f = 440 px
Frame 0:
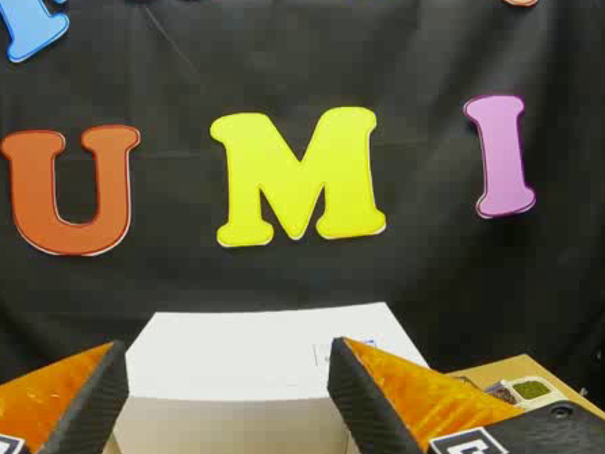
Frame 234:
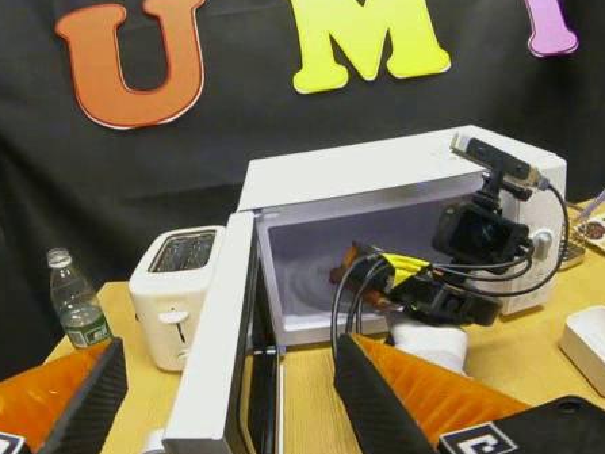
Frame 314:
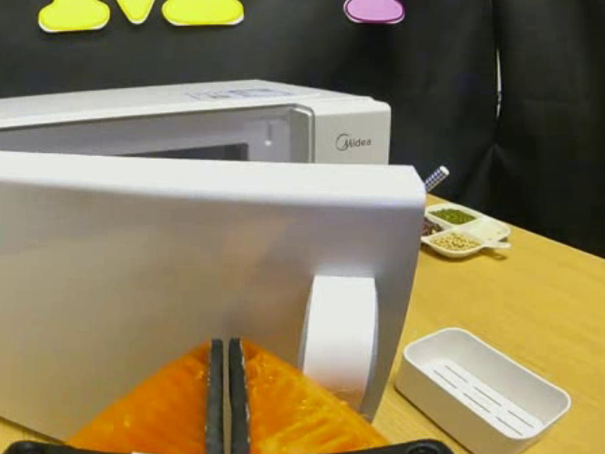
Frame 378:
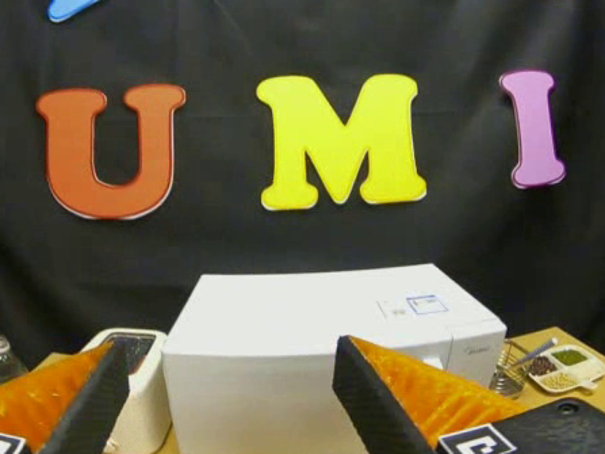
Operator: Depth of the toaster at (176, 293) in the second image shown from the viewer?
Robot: 48 cm
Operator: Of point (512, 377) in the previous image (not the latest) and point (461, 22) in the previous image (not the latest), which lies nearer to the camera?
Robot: point (512, 377) in the previous image (not the latest)
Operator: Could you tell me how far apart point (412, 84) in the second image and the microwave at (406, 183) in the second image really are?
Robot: 47 cm
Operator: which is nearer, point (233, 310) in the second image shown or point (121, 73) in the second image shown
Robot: point (233, 310) in the second image shown
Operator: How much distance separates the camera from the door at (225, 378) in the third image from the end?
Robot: 21 cm
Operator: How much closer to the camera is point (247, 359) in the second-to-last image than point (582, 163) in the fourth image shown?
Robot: 76 cm
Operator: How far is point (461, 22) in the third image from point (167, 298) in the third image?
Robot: 103 cm
